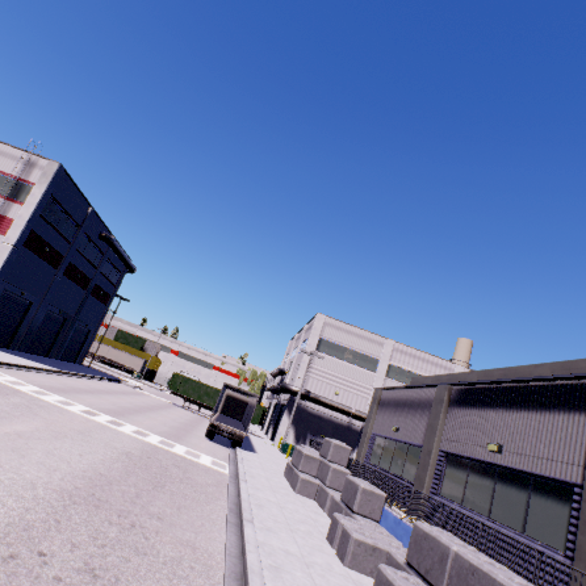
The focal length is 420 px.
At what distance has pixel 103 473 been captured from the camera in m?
11.6

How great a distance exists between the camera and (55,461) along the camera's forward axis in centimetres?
1088

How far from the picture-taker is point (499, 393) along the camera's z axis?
14.5 m

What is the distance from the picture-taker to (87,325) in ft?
158

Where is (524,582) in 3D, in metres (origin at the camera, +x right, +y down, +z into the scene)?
(3.84, 4.89, 7.82)

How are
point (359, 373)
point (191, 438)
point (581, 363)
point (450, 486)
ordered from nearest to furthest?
point (450, 486) → point (581, 363) → point (191, 438) → point (359, 373)

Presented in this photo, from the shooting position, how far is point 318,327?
156 ft

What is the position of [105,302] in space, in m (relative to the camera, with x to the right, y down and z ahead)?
(-24.27, 1.29, 51.68)

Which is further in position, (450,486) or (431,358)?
(431,358)

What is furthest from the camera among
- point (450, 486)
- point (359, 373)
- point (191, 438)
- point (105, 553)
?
point (359, 373)

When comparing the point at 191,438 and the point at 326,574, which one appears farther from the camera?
the point at 191,438

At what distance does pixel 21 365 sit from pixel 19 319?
33.2 feet

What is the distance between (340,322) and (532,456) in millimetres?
36179

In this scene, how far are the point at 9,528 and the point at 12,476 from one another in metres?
2.57

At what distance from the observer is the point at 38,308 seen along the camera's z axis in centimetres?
3581

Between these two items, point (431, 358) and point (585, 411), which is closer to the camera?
point (585, 411)

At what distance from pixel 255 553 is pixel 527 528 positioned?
7032 millimetres

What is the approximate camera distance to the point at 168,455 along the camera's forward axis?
18.2m

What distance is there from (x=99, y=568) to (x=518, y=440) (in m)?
11.3

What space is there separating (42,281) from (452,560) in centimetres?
3700

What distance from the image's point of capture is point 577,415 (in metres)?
11.2

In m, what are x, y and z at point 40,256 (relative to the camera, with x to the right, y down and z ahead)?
(-21.58, -3.04, 33.34)

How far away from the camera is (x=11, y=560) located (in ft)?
19.0
